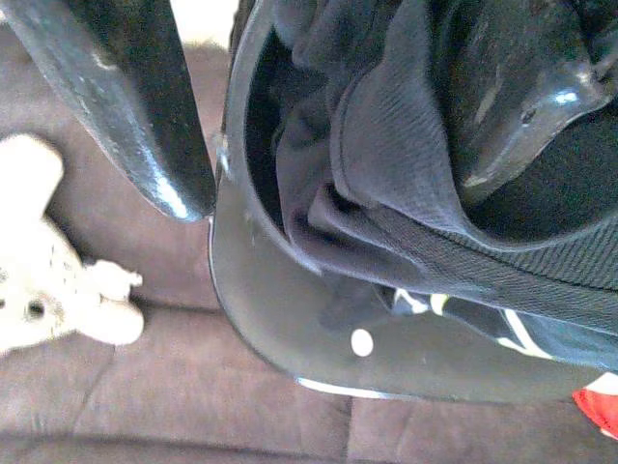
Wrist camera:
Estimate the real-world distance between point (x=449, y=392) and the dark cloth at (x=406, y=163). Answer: 32.2 centimetres
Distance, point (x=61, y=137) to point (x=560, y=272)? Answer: 67.1 centimetres
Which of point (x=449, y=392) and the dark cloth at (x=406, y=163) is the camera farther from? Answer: point (x=449, y=392)
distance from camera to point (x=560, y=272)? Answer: 9.3 centimetres
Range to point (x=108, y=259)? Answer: 75.1 centimetres
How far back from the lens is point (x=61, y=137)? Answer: 58.1 centimetres
